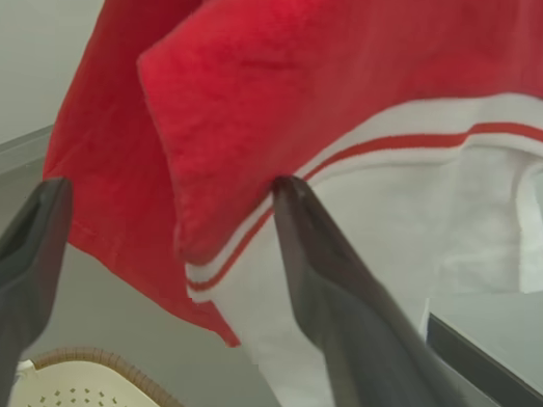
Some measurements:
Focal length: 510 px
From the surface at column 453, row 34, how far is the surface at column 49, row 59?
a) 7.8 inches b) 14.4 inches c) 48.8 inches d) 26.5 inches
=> d) 26.5 inches
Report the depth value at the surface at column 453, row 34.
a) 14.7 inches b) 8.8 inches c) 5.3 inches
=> c) 5.3 inches
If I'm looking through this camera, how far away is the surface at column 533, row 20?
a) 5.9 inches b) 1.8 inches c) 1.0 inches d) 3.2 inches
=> a) 5.9 inches
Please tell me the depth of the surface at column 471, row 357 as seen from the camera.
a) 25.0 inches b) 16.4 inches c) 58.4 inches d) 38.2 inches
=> a) 25.0 inches
